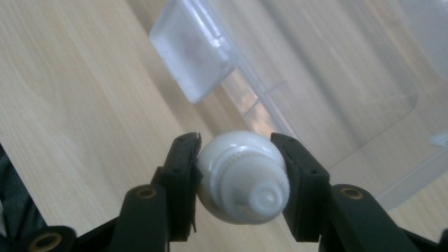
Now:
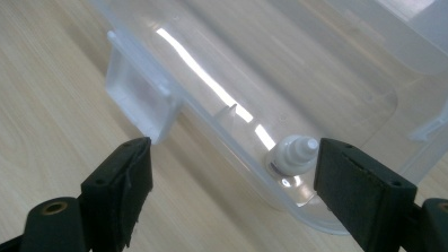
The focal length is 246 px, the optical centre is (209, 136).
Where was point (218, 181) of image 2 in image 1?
hidden
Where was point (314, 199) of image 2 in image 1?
hidden
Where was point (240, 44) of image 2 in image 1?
[282, 15]
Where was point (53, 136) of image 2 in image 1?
[81, 74]
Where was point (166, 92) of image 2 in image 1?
[225, 57]
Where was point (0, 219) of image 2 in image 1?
[24, 147]
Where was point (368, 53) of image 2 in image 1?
[402, 49]
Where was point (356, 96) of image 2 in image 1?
[379, 90]
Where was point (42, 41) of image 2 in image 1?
out of view
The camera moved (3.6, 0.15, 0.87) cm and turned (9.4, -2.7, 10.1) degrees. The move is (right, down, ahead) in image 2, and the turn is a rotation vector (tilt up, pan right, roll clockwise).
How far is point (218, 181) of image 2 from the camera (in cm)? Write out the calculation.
Match in image 1: hidden, so can't triangulate
Depth ≈ 23.1 cm
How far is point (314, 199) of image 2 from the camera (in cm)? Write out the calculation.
Match in image 1: hidden, so can't triangulate
Depth ≈ 22.6 cm
